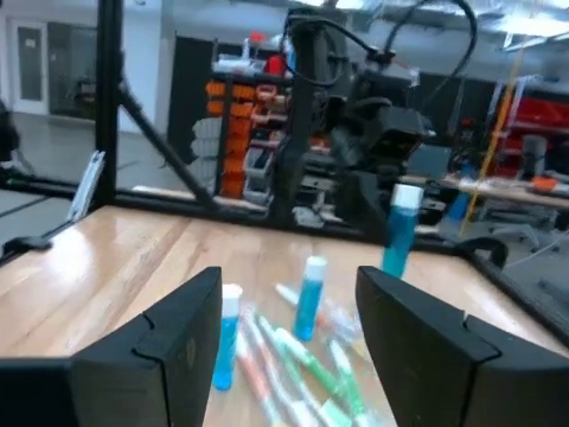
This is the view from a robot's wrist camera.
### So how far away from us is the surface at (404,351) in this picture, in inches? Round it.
Approximately 3 inches.

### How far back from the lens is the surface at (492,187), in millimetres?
It's roughly 2395 millimetres from the lens.

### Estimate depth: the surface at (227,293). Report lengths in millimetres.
Approximately 317 millimetres.

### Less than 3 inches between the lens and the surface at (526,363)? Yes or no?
Yes.

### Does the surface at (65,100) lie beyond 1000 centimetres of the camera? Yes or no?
No.

